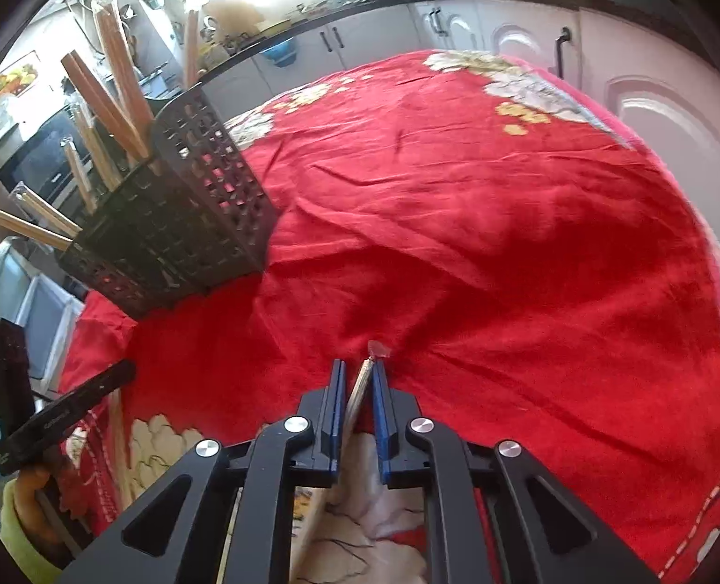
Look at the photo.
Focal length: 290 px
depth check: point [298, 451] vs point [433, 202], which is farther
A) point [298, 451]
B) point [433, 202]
B) point [433, 202]
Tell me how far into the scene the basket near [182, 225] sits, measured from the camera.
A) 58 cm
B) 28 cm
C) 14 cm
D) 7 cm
C) 14 cm
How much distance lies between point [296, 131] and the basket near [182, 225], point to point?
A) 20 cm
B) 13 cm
A) 20 cm
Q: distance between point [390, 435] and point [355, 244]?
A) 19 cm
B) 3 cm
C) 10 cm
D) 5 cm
C) 10 cm
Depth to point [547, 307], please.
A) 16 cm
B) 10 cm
B) 10 cm
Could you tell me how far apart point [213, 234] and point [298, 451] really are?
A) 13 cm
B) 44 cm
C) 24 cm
A) 13 cm
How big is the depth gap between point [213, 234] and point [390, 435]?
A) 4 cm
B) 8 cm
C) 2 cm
B) 8 cm
